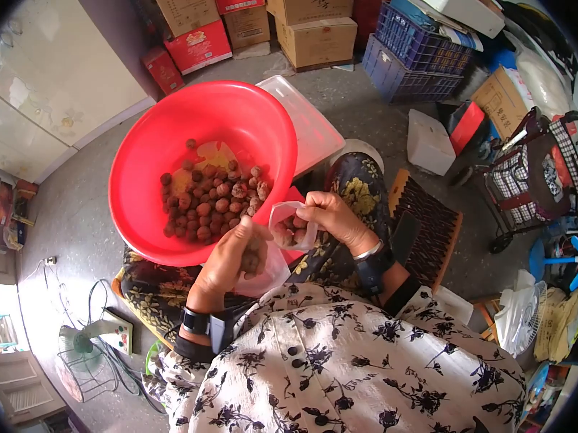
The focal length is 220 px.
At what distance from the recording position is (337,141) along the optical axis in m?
0.641

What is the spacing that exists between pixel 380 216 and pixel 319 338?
276 millimetres

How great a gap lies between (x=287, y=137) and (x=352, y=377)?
43.1 cm

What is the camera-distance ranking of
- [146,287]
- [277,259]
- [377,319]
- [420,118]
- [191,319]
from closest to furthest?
[377,319] → [191,319] → [146,287] → [277,259] → [420,118]

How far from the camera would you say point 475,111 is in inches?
31.12

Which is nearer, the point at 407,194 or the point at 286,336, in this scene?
the point at 286,336

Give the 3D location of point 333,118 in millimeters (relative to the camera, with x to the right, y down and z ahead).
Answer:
(218, -477, 994)

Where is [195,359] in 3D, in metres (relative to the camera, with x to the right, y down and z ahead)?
(-0.144, 0.222, 0.271)

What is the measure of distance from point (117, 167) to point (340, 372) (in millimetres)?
657

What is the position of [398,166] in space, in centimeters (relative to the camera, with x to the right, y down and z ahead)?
(48.8, -22.4, 89.0)

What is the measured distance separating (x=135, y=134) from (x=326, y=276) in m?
0.615

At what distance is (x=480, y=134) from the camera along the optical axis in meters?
0.860

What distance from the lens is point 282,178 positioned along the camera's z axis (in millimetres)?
419

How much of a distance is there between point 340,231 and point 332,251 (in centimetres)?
8.2

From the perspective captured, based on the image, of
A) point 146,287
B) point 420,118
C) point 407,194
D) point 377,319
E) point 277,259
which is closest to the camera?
point 377,319

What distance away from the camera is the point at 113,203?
437 mm

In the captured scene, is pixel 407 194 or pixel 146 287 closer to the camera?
pixel 146 287

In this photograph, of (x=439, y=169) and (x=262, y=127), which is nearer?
(x=262, y=127)

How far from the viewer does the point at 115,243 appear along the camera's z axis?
0.954 meters

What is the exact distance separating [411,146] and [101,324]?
1837mm

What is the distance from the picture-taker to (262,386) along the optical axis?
0.189m

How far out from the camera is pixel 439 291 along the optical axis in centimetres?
56.7

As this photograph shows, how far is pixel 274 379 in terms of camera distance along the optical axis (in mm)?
198
